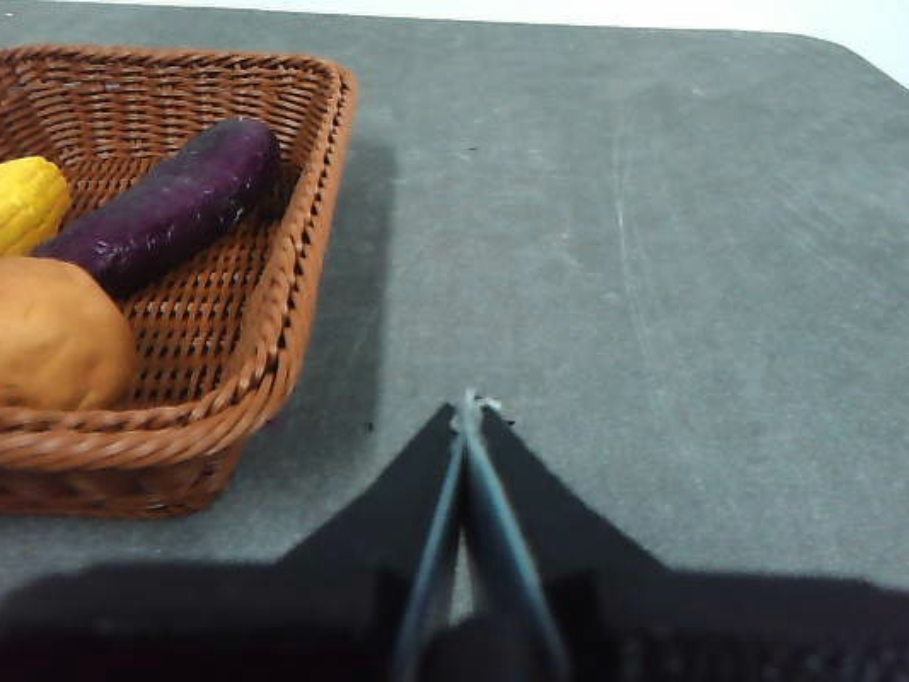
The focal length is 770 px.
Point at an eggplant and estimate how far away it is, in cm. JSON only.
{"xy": [193, 196], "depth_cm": 32.8}
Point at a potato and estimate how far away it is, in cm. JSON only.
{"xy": [19, 331], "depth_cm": 21.8}
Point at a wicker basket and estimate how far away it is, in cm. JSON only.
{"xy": [224, 324], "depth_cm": 31.7}
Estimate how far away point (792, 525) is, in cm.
26.6
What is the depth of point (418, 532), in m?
0.085
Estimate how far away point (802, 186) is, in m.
0.478
